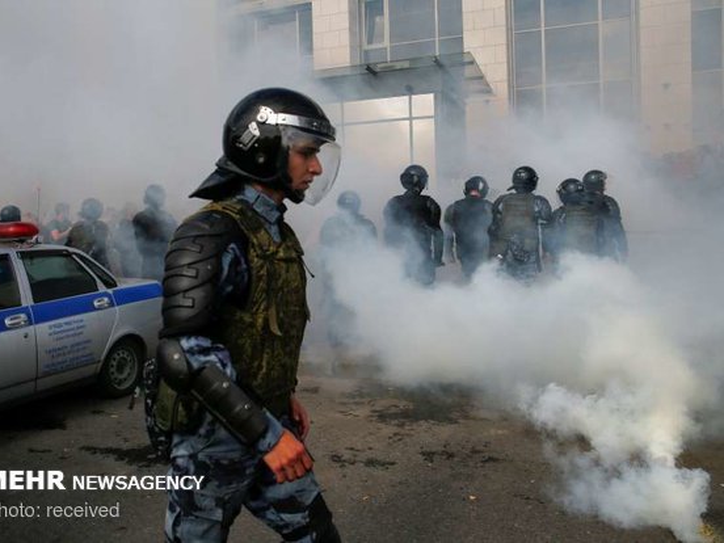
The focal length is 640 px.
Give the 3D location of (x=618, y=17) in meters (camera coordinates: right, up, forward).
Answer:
(4.60, 4.56, 11.45)

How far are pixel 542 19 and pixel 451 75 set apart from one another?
2120 millimetres

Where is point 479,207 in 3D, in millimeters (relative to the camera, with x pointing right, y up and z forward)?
(1359, 736, 7389)

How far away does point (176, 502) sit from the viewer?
1704 millimetres

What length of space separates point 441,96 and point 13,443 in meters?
9.23

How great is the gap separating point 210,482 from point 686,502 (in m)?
2.25

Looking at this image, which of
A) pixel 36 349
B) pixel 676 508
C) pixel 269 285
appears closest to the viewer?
pixel 269 285

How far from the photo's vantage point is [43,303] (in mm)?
4439

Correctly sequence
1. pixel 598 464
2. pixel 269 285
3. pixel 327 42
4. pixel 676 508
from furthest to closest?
1. pixel 327 42
2. pixel 598 464
3. pixel 676 508
4. pixel 269 285

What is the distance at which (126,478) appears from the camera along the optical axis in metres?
3.56

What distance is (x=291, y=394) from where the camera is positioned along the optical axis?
190 cm

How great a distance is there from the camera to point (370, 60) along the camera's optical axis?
44.3 feet

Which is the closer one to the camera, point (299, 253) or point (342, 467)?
point (299, 253)

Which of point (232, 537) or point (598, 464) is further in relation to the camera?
point (598, 464)

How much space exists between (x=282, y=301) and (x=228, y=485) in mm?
511

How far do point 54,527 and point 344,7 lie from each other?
1225 centimetres

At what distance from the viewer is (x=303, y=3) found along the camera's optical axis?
45.0ft

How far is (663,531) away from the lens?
276 cm

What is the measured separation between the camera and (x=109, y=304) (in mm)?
4989

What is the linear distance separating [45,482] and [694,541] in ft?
10.8

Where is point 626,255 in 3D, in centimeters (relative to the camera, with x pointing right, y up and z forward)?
(283, 18, 684)

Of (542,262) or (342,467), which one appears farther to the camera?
(542,262)

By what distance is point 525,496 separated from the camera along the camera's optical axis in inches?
124
